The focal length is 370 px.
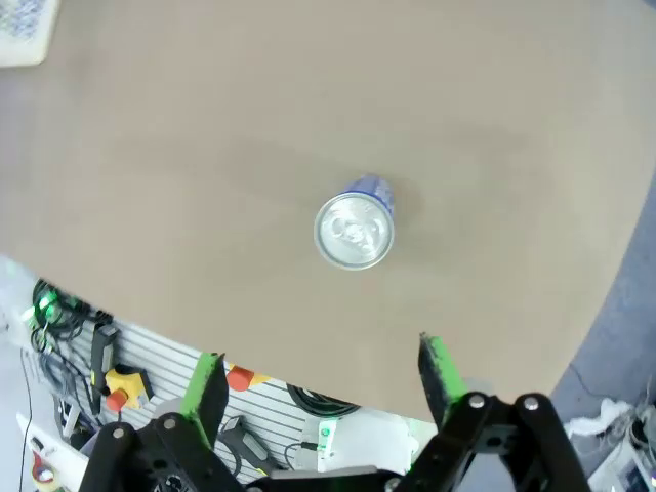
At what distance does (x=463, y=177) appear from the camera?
0.342 meters

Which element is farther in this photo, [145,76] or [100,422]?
[100,422]

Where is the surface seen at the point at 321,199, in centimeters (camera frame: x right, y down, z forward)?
(-0.7, -5.4, 37.3)

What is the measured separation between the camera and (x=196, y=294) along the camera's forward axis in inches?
17.09

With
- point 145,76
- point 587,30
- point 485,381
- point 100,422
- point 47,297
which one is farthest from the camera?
point 100,422

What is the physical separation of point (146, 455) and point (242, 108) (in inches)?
13.55

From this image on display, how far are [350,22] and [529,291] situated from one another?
0.341 m

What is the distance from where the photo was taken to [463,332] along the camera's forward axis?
39.1cm

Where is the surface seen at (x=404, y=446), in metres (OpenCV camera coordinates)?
(0.127, 0.326, 0.549)

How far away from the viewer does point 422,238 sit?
14.47 inches

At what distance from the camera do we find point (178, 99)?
1.199ft

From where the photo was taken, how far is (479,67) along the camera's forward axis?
306 millimetres

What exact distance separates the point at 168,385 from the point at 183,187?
1.575ft

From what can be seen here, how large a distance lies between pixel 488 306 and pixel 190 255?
13.75 inches

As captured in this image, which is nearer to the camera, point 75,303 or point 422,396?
point 422,396

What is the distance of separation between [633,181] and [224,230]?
0.471 m

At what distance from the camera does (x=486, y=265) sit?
36.4cm

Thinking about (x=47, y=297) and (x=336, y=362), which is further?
(x=47, y=297)

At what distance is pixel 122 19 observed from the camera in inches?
13.54

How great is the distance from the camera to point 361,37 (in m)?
0.317

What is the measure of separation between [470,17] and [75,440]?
4.323 ft

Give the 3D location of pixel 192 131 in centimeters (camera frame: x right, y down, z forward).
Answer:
(-15.1, -13.4, 37.4)

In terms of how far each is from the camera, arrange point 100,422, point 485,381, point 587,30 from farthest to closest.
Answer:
point 100,422, point 485,381, point 587,30
